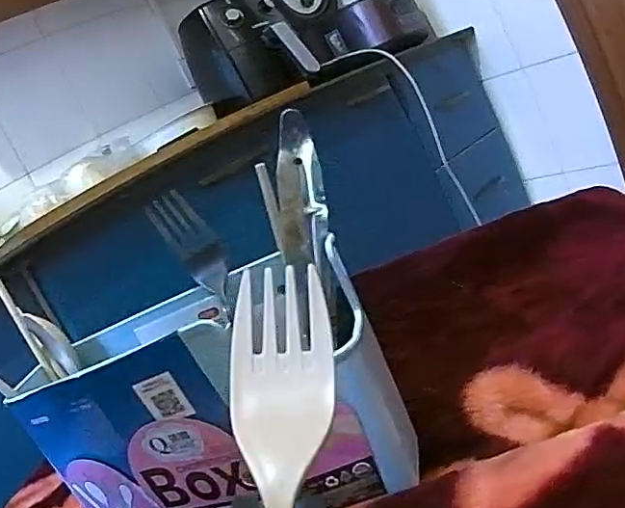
The extra depth of the spot at pixel (401, 363) over the blue box at (167, 438) is 12.0 cm.
The white plastic fork at (282, 389) is at a depth of 13.5 cm.
The image puts the spot at pixel (421, 169) at a depth of 125.7 cm.
The z-distance from the camera to the metal fork at (191, 245) is 29.9 cm.
The vector from the blue box at (167, 438) to the metal fork at (191, 245) has a length of 9.9 cm.
